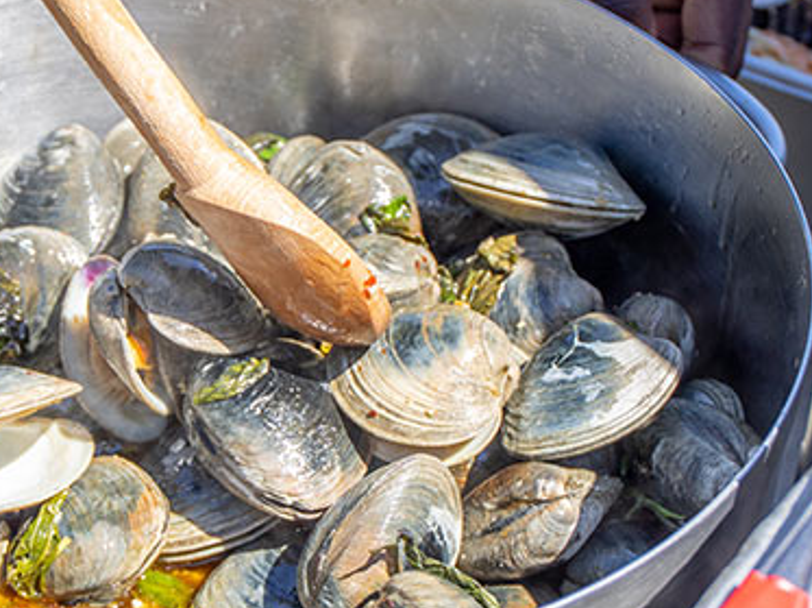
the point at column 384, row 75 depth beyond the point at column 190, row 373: 152 mm.
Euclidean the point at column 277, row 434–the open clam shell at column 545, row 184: 156 mm.
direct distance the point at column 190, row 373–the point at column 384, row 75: 208 mm.
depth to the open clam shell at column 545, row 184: 883 mm.
